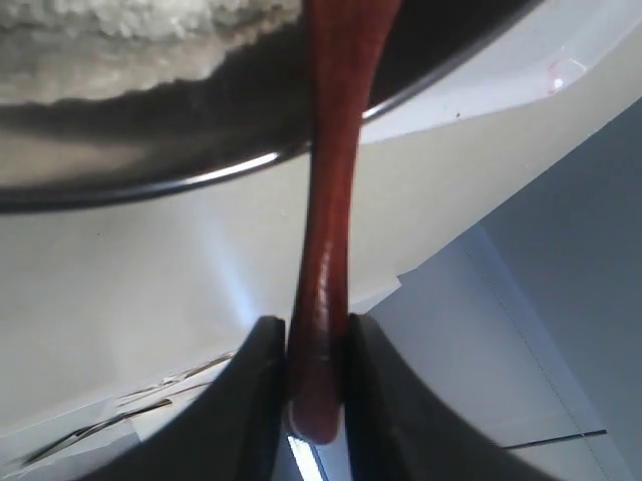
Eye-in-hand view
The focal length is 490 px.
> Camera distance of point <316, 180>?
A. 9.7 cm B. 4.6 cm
A.
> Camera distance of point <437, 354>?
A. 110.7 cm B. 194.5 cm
A.
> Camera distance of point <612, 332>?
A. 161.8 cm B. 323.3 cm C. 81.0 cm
C.
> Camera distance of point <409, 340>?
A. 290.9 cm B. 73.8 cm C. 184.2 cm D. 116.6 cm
D.
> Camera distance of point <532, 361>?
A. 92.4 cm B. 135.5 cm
A.
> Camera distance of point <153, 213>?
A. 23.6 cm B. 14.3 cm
A.
